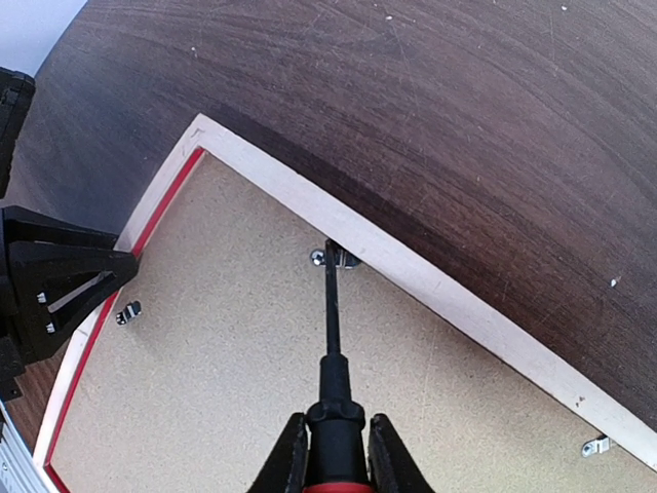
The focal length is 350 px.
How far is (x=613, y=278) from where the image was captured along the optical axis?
0.452 feet

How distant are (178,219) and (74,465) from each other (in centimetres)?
22.6

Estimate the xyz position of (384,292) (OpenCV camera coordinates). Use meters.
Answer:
(0.023, 0.022, 0.156)

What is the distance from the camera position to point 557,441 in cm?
12.4

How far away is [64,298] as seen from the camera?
165 mm

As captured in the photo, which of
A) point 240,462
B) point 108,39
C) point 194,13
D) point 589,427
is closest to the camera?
point 589,427

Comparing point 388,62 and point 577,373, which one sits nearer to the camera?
point 577,373

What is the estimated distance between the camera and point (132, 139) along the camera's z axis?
0.218 meters

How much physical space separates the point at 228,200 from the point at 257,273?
0.043 m

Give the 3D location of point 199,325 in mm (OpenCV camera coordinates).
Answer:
(-72, 43, 174)

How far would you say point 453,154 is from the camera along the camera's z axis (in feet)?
0.545

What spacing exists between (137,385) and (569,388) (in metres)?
0.235

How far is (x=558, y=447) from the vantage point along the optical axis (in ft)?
0.405

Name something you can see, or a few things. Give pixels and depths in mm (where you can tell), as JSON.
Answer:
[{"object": "small silver metal retaining clip", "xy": [317, 258], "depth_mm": 165}, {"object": "red grip", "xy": [341, 488]}]

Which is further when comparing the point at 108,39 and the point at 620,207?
the point at 108,39

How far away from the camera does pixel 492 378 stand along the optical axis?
0.453 ft

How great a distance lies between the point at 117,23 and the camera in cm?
25.6

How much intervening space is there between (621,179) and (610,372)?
103mm
